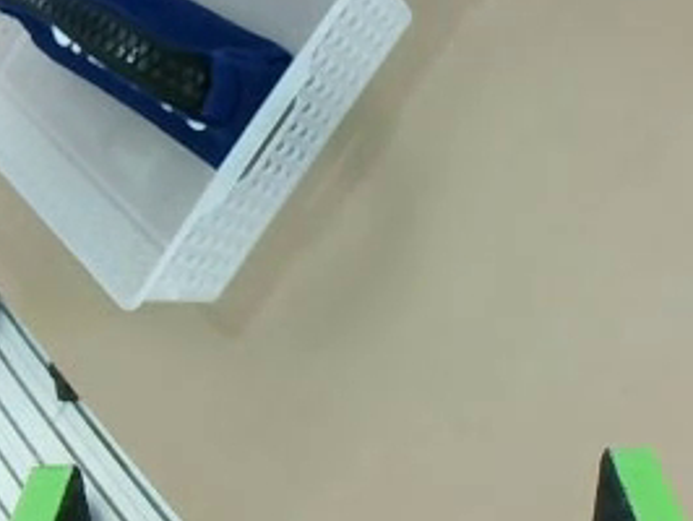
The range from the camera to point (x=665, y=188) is 418 millimeters.
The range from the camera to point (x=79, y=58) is 553 millimeters.
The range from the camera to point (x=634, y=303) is 417 millimeters.
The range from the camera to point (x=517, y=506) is 426 millimeters.
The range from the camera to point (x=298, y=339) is 494 millimeters.
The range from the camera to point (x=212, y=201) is 446 millimeters.
